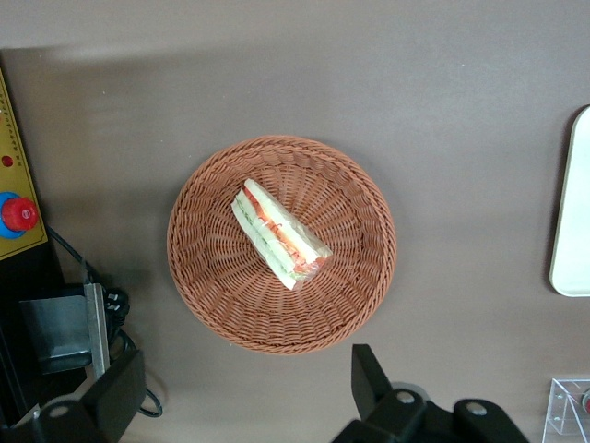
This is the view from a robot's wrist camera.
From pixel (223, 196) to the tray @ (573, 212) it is 47.8 cm.
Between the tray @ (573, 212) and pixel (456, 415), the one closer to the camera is pixel (456, 415).
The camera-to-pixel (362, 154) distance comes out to 47.7 cm.
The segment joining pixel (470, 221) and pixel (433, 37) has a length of 24.5 cm.
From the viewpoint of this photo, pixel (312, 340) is 49.3 cm away.
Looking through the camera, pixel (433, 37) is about 44.1 cm away.
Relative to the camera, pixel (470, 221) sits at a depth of 49.5 cm.
